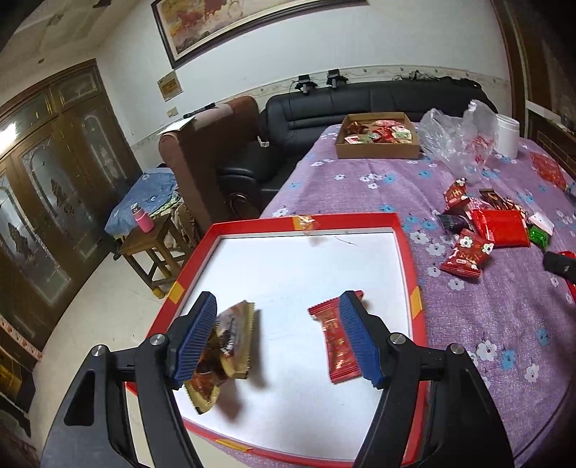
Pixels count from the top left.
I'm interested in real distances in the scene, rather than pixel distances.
The straight-line distance between point (325, 223) and point (272, 305) is 12.1 cm.
The estimated distance from point (225, 72) to point (428, 310) is 217.8 cm.
From the camera's viewpoint, the farther of point (135, 187) and point (275, 225) is point (135, 187).
Point (135, 187) and point (205, 365) sit about 261.9 cm from each other.
